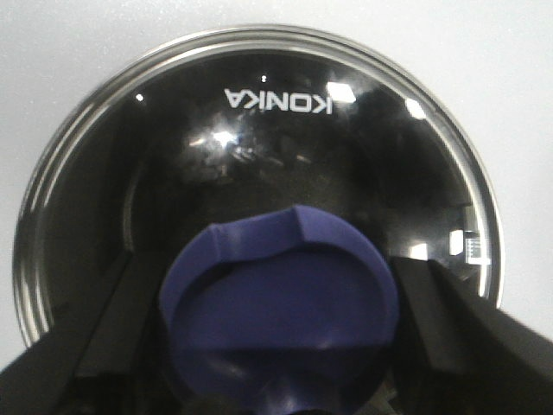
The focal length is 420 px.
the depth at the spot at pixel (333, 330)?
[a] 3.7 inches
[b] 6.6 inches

[a]

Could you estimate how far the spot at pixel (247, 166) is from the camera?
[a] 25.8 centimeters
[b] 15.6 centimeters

[b]

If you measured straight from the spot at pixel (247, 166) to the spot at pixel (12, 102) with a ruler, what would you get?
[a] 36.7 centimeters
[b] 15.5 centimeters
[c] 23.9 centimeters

[b]

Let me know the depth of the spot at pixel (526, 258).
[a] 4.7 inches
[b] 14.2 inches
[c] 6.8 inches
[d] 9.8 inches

[d]

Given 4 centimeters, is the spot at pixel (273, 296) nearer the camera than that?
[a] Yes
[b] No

[b]

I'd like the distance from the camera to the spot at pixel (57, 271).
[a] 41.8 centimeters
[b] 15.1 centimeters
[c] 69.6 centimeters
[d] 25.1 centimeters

[b]

